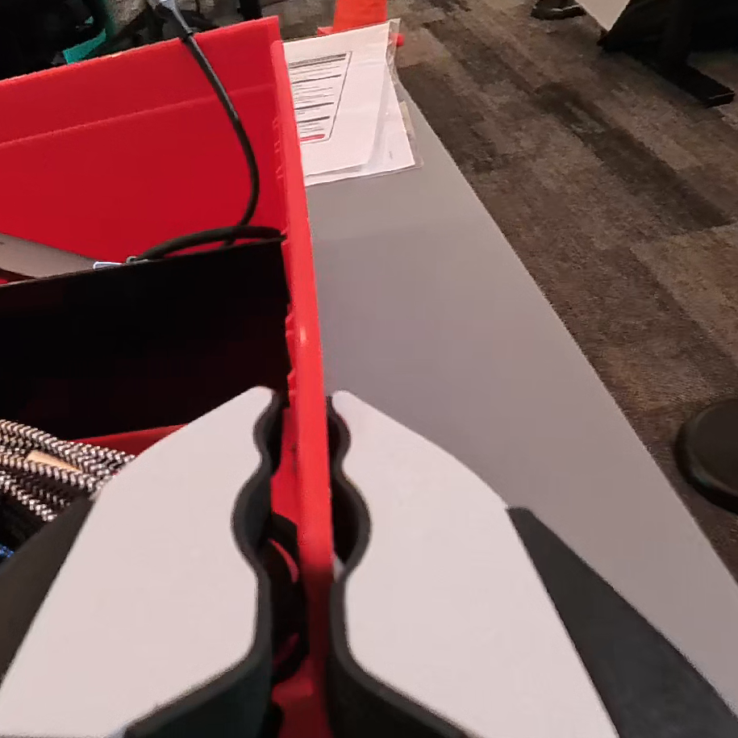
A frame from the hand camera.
Q: how far is the point at (206, 633) from the point at (407, 500) in real life
I need it in cm.
A: Best guess: 3.7 centimeters.
Q: how far is the red bin at (74, 146) from the black divider at (74, 339) in real life
I need it in cm.
A: Best guess: 13.8 centimeters.
Q: how far is the point at (552, 726) from the point at (423, 429) in real life
I need it in cm.
A: Best guess: 18.2 centimeters.
Q: how far is the point at (118, 275) from the point at (594, 623) in real life
I need it in cm.
A: Best guess: 17.6 centimeters.
Q: What's nearer the camera in this picture, the point at (186, 398) or the red bin at (74, 146)?
A: It's the point at (186, 398).
Q: Of the point at (407, 500) and the point at (423, 429), which has the smaller depth?
A: It's the point at (407, 500).
